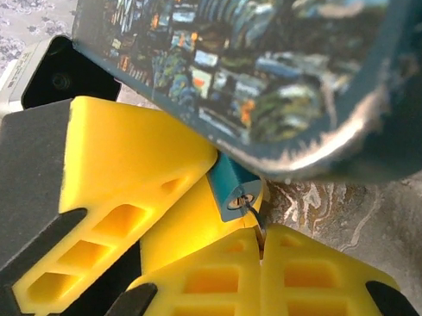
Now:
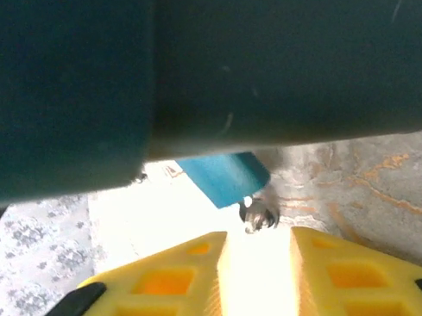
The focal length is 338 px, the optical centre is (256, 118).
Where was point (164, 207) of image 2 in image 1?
hidden
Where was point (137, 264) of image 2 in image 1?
on the gripper
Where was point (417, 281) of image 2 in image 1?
on the gripper
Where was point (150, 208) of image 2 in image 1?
hidden
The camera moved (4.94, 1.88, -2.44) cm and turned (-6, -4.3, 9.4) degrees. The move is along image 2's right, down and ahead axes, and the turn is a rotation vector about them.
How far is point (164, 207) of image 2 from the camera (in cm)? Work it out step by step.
Same point in image 1: hidden, so can't triangulate
Estimated depth ≈ 22.7 cm
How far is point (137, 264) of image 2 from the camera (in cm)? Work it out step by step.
Same point in image 1: it moves with the camera, so can't triangulate
Estimated depth ≈ 7.2 cm
